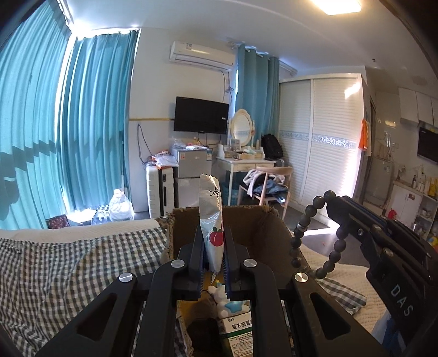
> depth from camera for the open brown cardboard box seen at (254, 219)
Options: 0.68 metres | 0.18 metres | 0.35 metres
0.35 metres
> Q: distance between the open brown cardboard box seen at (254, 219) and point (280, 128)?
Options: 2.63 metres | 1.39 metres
2.63 metres
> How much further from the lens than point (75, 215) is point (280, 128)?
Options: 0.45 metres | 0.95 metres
0.95 metres
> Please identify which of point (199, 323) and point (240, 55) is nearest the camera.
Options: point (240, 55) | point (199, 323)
point (199, 323)
